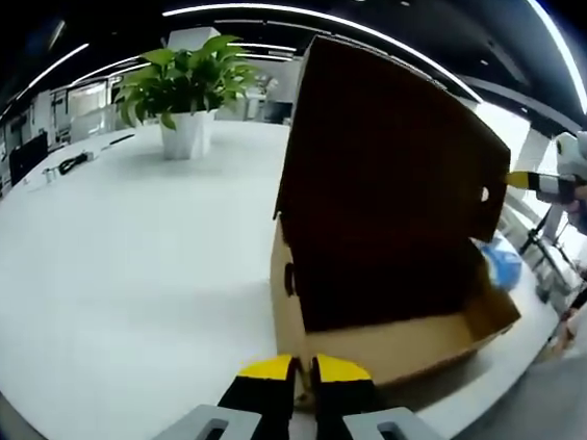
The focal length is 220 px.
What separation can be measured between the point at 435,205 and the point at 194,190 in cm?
39.6

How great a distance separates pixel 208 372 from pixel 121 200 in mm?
370

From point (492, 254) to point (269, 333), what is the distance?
1.698ft

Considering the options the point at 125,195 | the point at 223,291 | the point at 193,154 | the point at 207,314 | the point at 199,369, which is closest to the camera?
the point at 199,369

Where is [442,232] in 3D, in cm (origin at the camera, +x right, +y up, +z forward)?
(19.1, -0.9, 23.6)

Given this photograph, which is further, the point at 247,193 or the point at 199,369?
the point at 247,193

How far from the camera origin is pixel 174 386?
13.0cm

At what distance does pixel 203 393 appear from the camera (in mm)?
133

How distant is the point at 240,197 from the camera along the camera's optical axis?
397 mm

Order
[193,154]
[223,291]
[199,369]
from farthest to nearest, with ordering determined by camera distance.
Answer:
[193,154]
[223,291]
[199,369]

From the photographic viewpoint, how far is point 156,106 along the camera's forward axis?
392mm

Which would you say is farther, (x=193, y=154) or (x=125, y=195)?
(x=193, y=154)

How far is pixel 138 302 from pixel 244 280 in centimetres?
13.1

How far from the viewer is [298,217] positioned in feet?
0.673

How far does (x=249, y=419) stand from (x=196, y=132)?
573 millimetres

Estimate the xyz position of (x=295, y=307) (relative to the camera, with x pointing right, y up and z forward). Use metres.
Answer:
(0.001, -0.051, 0.122)

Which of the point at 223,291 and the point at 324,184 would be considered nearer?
the point at 324,184

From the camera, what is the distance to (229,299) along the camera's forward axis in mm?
221

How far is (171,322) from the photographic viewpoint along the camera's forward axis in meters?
0.181

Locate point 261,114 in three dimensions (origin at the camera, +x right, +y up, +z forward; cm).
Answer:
(-47.3, 155.9, 296.0)

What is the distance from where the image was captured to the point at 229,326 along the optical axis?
0.638 feet

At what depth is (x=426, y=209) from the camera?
21.8 cm

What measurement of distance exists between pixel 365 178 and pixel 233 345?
201mm
